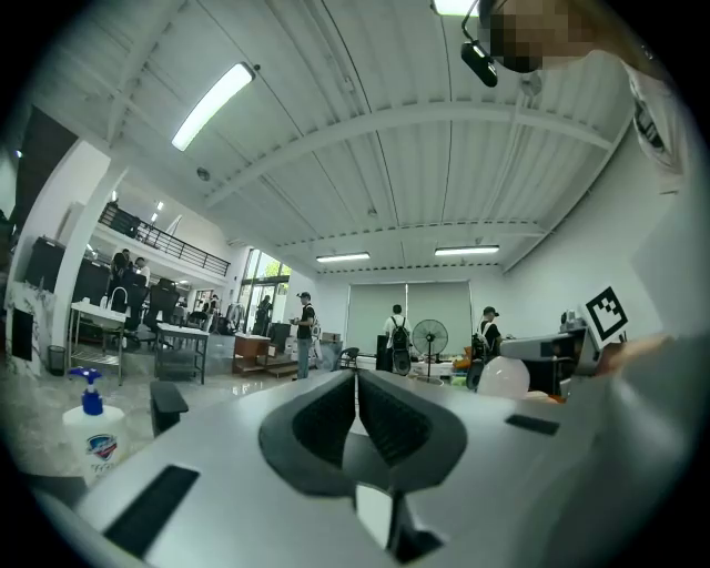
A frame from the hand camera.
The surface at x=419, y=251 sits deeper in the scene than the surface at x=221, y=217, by 1.40 meters.
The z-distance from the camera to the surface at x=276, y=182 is 2.32 meters.
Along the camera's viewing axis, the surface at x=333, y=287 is 6.25 meters out.
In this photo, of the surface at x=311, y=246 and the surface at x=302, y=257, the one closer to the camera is the surface at x=311, y=246.
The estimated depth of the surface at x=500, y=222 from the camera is 2.68 meters.
